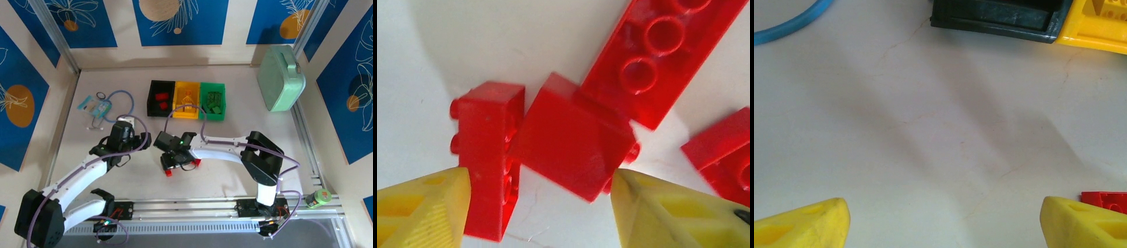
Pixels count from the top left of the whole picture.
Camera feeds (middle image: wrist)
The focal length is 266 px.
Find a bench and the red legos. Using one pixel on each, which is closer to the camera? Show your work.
Bench: at (458, 6), depth ≈ 12.4 cm
Red legos: at (572, 137), depth ≈ 9.8 cm
Comparison: 9.8 < 12.4
Closer: red legos
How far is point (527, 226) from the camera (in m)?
0.147
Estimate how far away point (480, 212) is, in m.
0.112
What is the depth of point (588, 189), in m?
0.101
